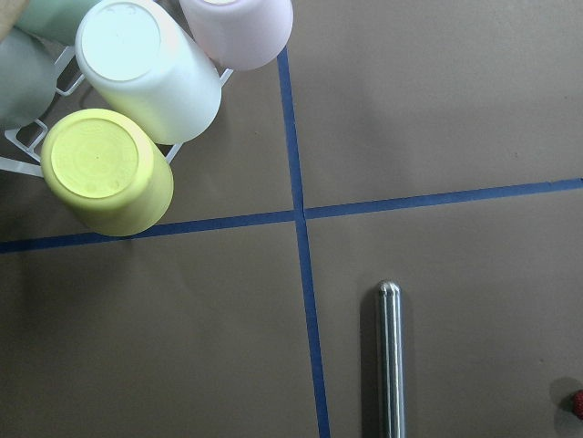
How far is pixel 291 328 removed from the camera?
0.384m

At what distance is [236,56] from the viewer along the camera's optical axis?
0.291 m

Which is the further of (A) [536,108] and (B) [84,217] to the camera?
(A) [536,108]

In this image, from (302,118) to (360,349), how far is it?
0.714 feet

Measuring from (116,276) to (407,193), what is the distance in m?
0.275

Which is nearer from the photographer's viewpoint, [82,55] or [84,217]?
[82,55]

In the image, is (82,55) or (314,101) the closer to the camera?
(82,55)

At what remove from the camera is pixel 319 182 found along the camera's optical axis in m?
0.388

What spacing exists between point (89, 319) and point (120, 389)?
6.8 cm

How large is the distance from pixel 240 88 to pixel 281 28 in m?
0.111

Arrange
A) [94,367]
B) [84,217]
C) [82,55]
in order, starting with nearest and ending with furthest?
[82,55] → [84,217] → [94,367]

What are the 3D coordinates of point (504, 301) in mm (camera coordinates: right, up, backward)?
(195, -74, -389)

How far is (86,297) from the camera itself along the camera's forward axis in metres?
0.380

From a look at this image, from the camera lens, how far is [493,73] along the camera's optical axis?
1.290 ft

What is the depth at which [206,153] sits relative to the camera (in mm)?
386

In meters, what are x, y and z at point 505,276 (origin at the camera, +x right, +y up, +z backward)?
(0.196, -0.050, -0.390)

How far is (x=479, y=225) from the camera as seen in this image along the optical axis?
0.390 m

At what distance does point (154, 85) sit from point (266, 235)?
0.183 m

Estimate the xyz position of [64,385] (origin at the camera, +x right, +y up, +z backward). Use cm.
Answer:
(-20.4, -14.7, -37.8)

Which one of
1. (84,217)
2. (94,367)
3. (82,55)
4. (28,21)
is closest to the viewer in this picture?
(82,55)

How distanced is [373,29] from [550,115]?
18.4 cm

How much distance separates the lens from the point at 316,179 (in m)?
0.388

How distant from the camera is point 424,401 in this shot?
386mm
